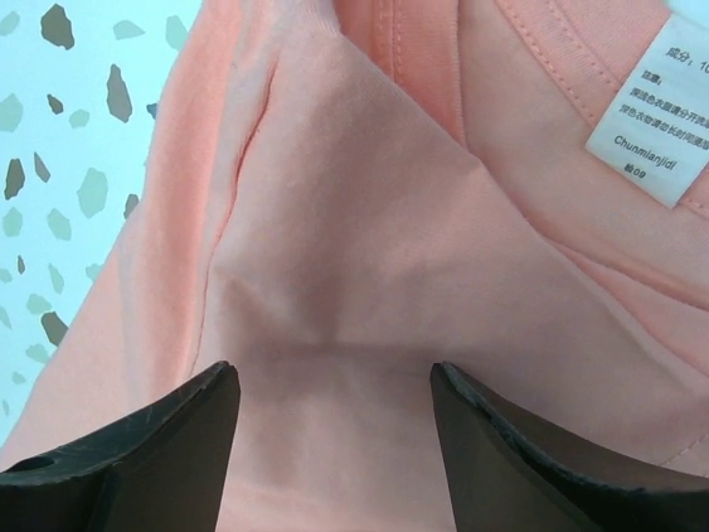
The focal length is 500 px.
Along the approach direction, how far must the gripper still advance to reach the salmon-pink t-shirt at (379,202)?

3.3 cm along the approach axis.

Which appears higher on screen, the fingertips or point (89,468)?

The fingertips are higher in the image.

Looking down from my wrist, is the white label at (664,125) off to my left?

no

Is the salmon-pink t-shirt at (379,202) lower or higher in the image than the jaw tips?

The salmon-pink t-shirt at (379,202) is higher in the image.

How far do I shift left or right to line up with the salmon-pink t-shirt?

Close to 1.3 cm to the right.

